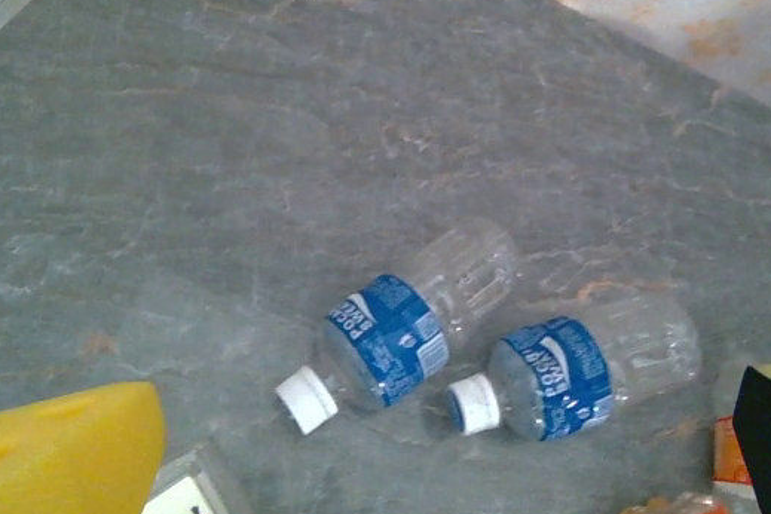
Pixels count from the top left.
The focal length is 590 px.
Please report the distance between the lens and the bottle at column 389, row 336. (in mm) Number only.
311
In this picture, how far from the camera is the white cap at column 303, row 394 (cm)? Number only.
30.3
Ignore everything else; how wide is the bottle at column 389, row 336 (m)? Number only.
0.062
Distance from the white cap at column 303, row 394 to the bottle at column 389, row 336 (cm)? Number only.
5.3
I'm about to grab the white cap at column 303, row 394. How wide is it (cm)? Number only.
2.1
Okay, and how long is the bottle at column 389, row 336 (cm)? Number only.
15.7
